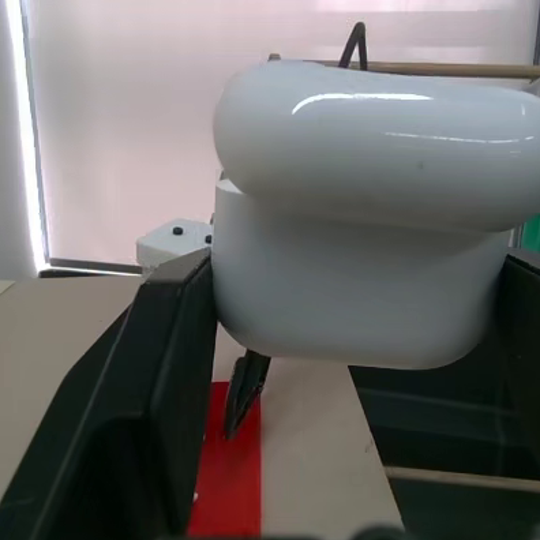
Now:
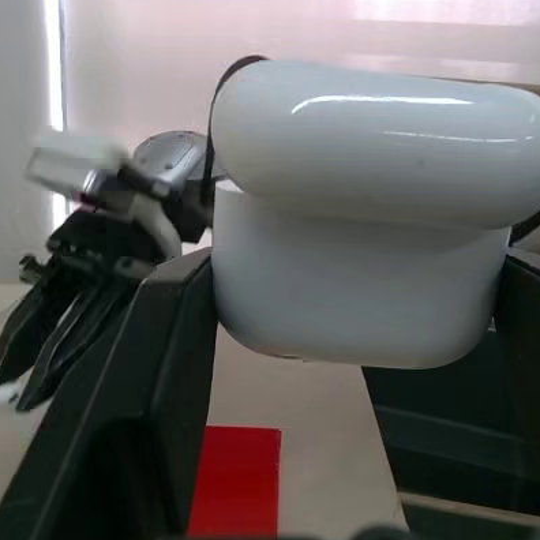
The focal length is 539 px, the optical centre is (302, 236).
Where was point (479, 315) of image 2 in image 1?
on the gripper
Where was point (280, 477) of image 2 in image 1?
[270, 434]
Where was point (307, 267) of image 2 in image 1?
moved
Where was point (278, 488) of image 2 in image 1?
[269, 443]
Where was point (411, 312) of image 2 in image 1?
moved
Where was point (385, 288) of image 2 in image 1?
moved
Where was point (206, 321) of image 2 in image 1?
on the gripper
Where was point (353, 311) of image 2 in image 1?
moved
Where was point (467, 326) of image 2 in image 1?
on the gripper
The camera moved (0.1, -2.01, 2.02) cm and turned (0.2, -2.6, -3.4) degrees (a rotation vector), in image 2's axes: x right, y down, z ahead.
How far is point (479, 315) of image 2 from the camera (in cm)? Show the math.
Same point in image 1: it moves with the camera, so can't triangulate
Estimated depth ≈ 9.3 cm
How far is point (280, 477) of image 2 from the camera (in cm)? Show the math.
Same point in image 1: (270, 434)
Lens distortion: small
Corrected for the turn = (270, 434) rotated by (-0.2, 2.6, 3.4) degrees = (283, 434)
Parallax in y = 434 - 477 = -43 px
Pixels from centre = 434 - 236 = 198 px
Depth = (focal length * move down - pixels from centre * move ahead) / parallax = (539 * (-2.01) - 198 * 2.02) / (-43) = (-1083.39 - 399.96) / (-43) = -1483.35 / (-43) = 34.5 cm
